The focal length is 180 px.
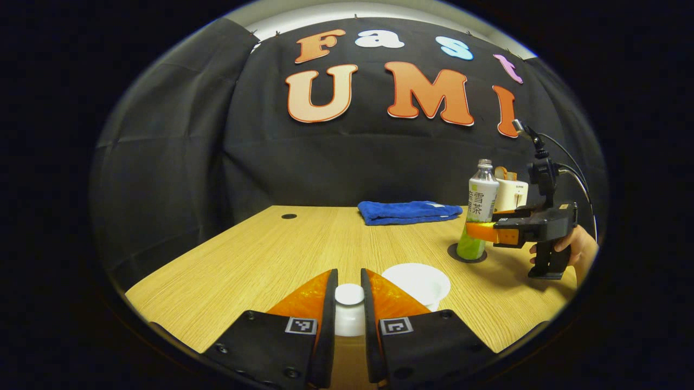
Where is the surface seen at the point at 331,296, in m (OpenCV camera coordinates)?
(-0.011, 0.075, 0.098)

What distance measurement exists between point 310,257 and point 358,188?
1.359 ft

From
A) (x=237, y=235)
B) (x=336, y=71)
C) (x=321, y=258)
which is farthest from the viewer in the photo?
(x=336, y=71)

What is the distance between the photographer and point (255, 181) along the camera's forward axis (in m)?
0.717

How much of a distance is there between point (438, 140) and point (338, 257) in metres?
0.602

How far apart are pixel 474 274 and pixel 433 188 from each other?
1.584 feet

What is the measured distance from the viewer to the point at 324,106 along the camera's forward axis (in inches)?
24.29

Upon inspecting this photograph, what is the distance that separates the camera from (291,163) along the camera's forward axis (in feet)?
2.268

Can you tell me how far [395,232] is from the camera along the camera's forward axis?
469 mm

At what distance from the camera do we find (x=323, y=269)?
0.980 feet

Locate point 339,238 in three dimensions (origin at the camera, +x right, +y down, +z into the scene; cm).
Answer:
(-2.0, 12.3, 44.3)

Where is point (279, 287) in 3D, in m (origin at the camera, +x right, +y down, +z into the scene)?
(-0.109, 0.165, 0.228)

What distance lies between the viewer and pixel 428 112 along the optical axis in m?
0.556

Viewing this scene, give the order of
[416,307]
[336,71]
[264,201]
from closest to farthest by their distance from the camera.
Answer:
[416,307]
[336,71]
[264,201]

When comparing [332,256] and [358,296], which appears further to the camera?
[332,256]

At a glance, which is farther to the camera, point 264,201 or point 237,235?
point 264,201

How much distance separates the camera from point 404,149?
622mm

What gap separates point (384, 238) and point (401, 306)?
14.44 inches

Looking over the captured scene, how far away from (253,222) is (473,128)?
96.1 centimetres

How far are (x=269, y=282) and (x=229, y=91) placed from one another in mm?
905

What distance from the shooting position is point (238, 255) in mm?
304

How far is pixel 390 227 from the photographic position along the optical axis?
0.510 metres

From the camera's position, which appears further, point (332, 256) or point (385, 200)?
point (385, 200)
